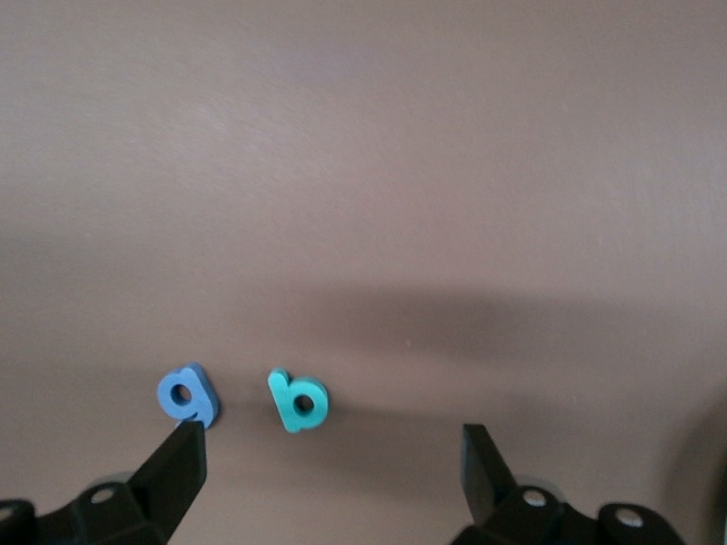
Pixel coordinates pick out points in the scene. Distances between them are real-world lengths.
the spot at pixel (550, 201)–the spot at pixel (666, 135) distance ... 6.4 centimeters
the spot at pixel (150, 89) distance from lens ... 20.6 centimeters
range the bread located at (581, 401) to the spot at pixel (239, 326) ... No bread visible
